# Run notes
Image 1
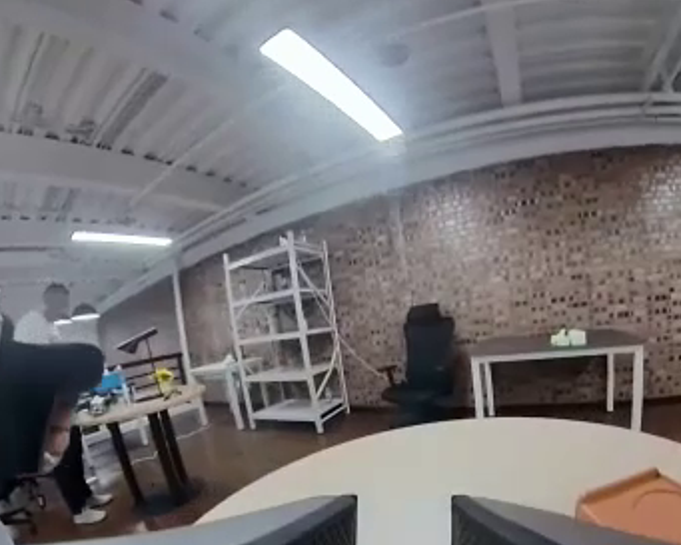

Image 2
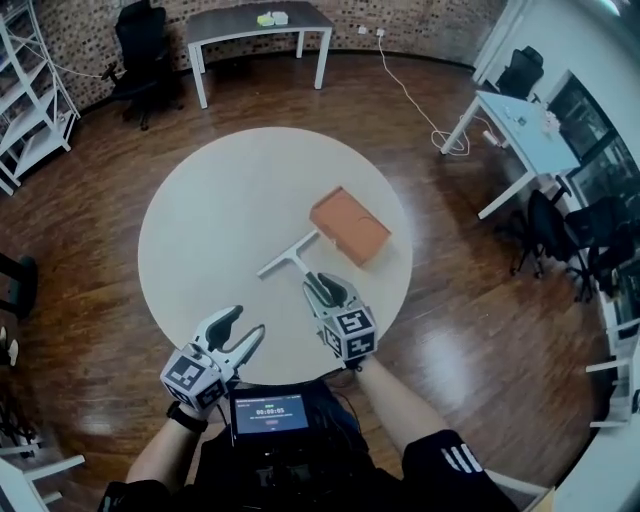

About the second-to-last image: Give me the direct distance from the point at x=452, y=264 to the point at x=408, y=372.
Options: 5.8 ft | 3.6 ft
3.6 ft
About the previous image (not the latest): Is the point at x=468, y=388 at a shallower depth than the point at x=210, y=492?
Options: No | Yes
No
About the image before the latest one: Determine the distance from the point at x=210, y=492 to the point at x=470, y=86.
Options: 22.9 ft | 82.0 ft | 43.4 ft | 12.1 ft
12.1 ft
